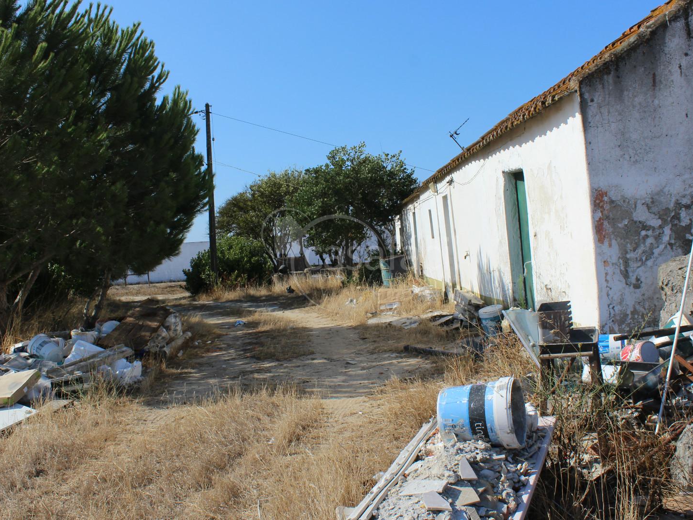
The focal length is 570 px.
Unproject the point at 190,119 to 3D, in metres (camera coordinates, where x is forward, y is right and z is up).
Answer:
(11.47, -3.09, 2.79)

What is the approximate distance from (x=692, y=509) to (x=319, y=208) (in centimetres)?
1541

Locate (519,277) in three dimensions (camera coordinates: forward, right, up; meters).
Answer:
(7.92, 2.41, -0.24)

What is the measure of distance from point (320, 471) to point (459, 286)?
845 cm

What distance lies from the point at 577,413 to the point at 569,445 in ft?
0.70

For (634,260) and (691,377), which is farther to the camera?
(634,260)

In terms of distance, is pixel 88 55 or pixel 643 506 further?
pixel 88 55

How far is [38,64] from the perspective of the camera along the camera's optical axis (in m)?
6.97

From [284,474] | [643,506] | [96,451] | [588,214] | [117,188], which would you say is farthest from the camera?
[117,188]

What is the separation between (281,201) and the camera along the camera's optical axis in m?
24.6

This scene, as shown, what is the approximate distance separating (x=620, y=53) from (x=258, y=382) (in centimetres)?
519

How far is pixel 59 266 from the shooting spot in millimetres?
11728

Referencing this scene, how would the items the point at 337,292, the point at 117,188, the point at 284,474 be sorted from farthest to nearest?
the point at 337,292, the point at 117,188, the point at 284,474

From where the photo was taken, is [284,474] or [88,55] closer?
[284,474]

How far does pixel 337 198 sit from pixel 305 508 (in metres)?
15.0

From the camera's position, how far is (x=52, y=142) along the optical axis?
7.11 metres

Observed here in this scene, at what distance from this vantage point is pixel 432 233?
14.4 meters

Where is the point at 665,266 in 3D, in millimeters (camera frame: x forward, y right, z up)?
(5355, 3029, -57)

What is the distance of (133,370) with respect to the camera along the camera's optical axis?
7.00 m

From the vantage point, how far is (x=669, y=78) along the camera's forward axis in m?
5.71

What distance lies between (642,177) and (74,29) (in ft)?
24.7

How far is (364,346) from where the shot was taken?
27.8 ft

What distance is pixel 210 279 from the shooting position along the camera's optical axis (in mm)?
18421
